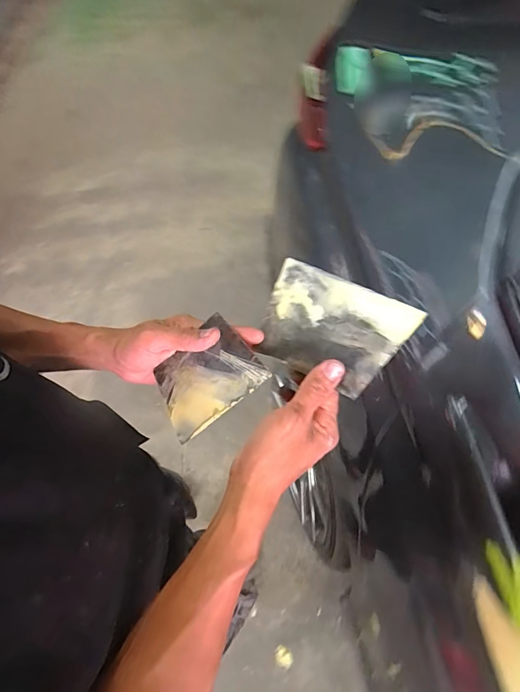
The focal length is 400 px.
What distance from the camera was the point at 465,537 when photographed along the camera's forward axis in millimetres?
645

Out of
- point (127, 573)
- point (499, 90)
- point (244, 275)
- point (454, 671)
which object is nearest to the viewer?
point (127, 573)

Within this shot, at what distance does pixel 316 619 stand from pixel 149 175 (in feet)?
6.705

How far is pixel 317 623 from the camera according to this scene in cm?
116.0

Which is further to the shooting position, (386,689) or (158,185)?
(158,185)

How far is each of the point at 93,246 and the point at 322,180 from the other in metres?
1.053

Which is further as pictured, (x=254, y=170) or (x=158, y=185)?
(x=158, y=185)

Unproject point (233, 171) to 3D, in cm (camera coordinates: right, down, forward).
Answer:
(-12.8, -83.3, 192.4)

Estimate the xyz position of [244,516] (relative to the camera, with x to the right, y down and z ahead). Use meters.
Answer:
(-0.013, 0.142, 0.335)

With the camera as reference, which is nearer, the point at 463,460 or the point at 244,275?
the point at 463,460

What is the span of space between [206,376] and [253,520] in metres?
0.140

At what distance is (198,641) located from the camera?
12.20 inches

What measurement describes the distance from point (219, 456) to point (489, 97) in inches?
48.04

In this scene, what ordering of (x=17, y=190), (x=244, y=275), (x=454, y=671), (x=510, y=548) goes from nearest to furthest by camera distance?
(x=510, y=548) → (x=454, y=671) → (x=244, y=275) → (x=17, y=190)

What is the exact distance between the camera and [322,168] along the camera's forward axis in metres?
1.441

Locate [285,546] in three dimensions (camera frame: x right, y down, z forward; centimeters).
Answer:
(7.9, 61.5, 123.6)

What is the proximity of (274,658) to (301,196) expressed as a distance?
1520mm

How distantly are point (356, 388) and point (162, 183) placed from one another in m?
1.971

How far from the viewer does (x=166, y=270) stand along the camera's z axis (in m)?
1.764

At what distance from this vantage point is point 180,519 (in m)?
0.532

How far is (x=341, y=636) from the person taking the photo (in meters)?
1.131

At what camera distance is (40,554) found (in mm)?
241

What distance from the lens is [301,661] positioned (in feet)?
3.694
